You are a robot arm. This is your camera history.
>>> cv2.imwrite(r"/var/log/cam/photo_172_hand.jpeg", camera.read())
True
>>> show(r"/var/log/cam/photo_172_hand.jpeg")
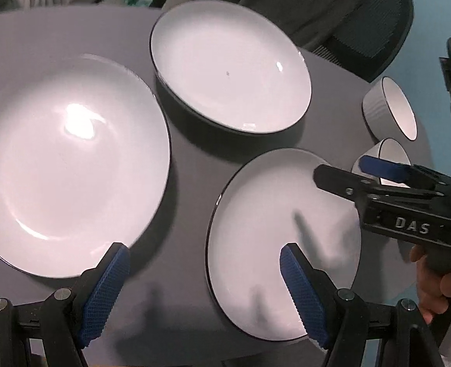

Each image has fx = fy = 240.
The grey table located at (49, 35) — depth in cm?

Approx. 16.4 centimetres.

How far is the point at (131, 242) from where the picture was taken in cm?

Approx. 14.2 centimetres.

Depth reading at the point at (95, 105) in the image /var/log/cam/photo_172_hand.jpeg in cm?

Approx. 16.2 centimetres.

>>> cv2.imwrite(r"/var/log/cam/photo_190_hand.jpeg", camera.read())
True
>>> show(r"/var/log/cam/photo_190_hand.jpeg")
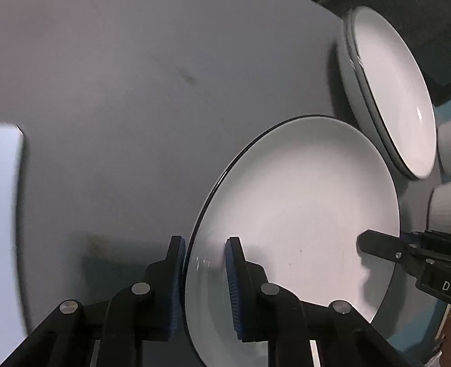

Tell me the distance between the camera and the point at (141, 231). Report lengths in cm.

Approx. 10.3 centimetres.

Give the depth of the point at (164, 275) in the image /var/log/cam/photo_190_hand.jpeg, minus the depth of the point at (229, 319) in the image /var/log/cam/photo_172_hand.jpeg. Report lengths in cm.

-7.8 centimetres.

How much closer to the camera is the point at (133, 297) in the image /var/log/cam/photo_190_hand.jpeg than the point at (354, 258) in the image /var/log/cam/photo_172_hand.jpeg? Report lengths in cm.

14.3 centimetres.

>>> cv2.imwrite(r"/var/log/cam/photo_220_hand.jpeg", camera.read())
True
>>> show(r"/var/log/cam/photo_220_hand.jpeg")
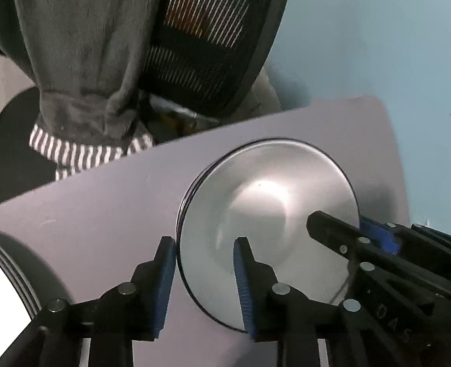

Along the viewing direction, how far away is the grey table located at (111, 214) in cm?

Approx. 18.2 centimetres.

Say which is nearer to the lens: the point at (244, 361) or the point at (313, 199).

The point at (313, 199).

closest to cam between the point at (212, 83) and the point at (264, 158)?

The point at (264, 158).

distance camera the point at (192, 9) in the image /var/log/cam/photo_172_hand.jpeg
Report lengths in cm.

Approx. 19.8 centimetres.

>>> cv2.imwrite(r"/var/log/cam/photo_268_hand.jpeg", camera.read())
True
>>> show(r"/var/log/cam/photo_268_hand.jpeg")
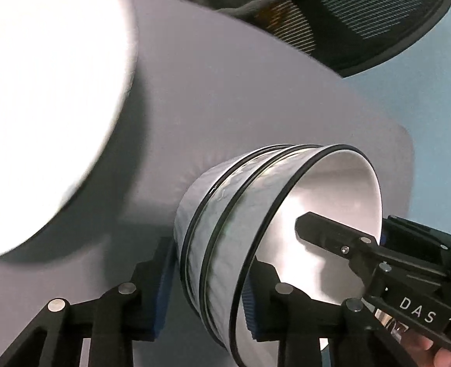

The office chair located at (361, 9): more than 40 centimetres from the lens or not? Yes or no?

No.

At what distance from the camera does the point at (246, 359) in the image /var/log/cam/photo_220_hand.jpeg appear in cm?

Approx. 21.1 centimetres.

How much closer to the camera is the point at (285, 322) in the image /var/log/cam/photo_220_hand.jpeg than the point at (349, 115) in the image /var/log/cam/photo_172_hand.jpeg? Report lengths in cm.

23.4 centimetres.

